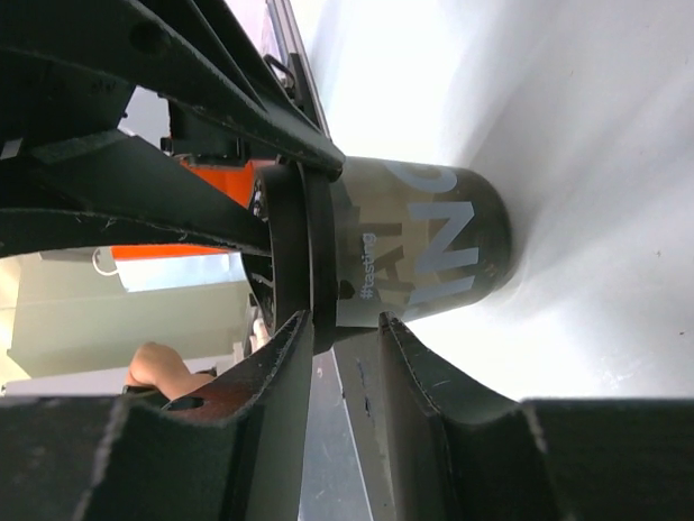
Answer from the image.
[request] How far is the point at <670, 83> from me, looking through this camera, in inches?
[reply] 5.0
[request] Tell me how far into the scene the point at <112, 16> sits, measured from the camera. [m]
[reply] 0.093
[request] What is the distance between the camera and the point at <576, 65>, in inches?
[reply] 6.2
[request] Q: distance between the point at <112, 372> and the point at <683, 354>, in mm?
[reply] 2303
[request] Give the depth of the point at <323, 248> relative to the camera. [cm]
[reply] 14.6
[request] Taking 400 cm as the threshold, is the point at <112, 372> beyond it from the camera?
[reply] no
